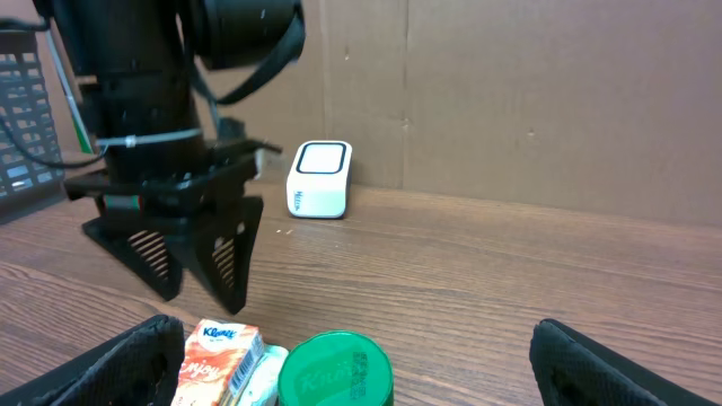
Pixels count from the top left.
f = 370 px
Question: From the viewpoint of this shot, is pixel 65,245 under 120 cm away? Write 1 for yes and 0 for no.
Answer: 1

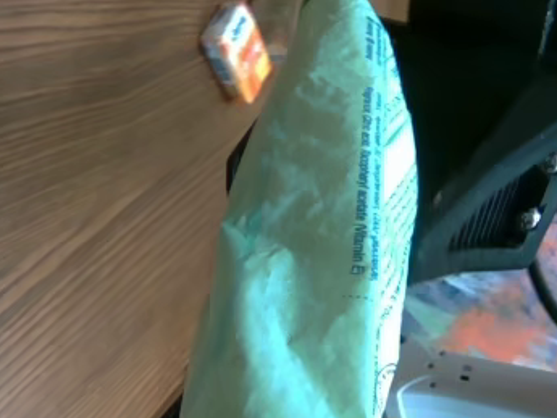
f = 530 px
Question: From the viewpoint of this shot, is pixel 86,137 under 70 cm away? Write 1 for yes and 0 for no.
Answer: 1

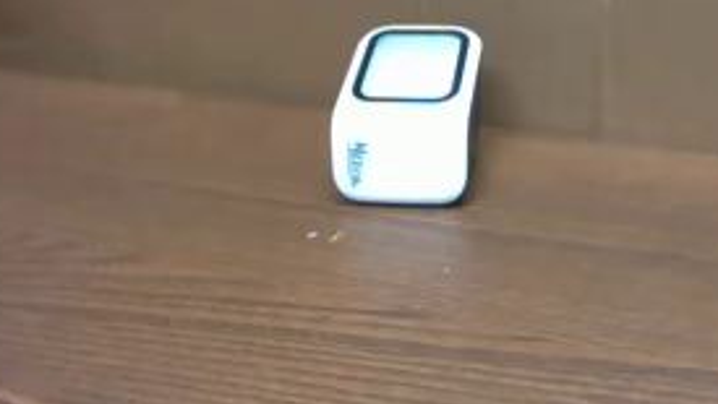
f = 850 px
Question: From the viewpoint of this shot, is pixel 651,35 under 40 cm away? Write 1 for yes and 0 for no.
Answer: 0

